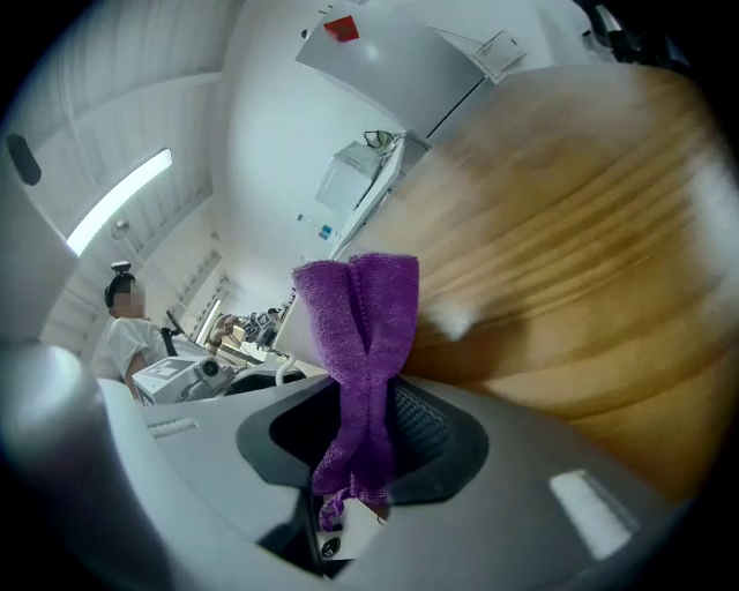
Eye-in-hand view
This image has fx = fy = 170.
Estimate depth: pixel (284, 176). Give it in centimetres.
169.3cm.

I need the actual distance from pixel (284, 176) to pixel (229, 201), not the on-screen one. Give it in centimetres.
120.5cm.

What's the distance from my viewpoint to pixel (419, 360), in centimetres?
12.0cm.

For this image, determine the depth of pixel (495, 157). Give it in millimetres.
132mm.

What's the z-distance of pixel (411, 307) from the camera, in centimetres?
9.4cm.

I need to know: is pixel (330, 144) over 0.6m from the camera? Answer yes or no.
Yes.

